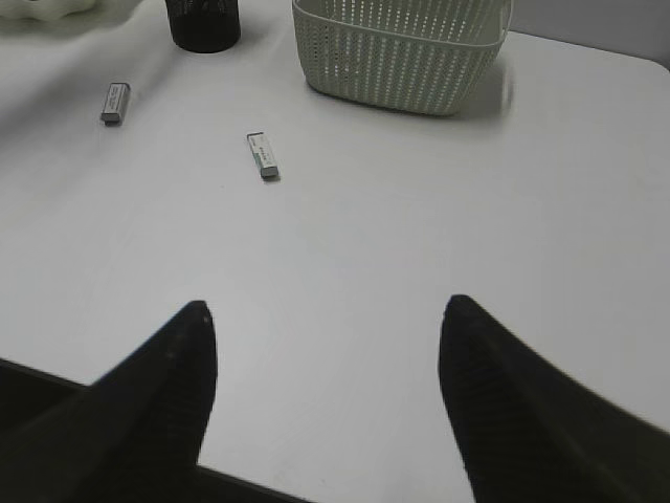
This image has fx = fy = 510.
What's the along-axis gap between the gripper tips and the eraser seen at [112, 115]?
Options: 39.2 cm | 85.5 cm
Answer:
39.2 cm
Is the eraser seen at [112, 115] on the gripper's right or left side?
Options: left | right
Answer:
left
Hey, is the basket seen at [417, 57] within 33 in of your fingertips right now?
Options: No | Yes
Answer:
Yes
